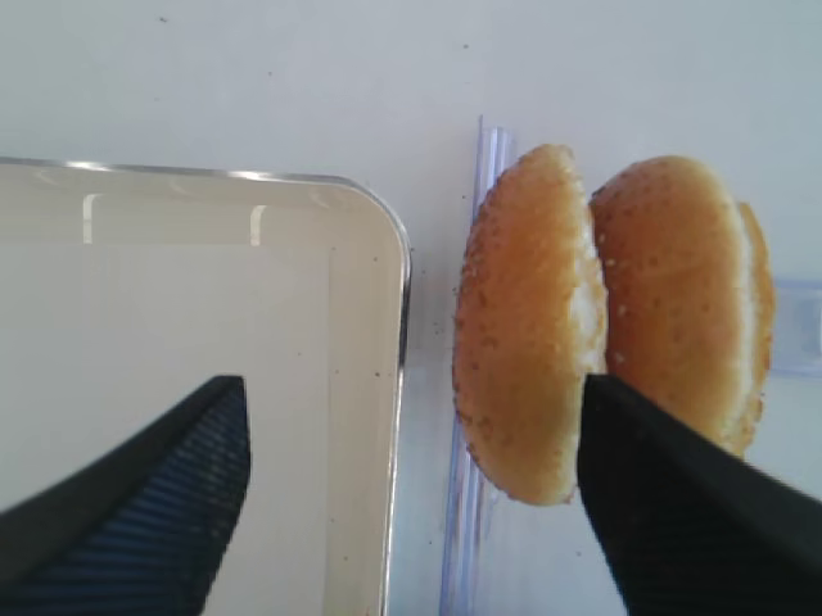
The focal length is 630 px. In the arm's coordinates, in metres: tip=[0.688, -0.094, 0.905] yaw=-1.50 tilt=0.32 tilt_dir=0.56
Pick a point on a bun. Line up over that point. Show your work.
Bun: pixel (532, 315)
Where the gripper would land: (457, 326)
Gap right in the image ≈ 0.023 m
Gap up in the image ≈ 0.019 m
Image right, in the arm's axes = (cos(yaw), sin(yaw)) = (cos(-1.50), sin(-1.50)) = (0.071, -0.997)
Image up, in the arm's axes = (-sin(yaw), cos(yaw)) = (0.997, 0.071)
Move = gap right × image right + gap up × image up = 0.023 × (0.071, -0.997) + 0.019 × (0.997, 0.071) = (0.021, -0.022) m
New position = tip + move = (0.688, -0.094) + (0.021, -0.022) = (0.709, -0.116) m
Length of the move = √(0.021² + (-0.022)²) = 0.030 m
Lined up before the move (within 0.02 m)? 0.030 ≥ 0.02, so no
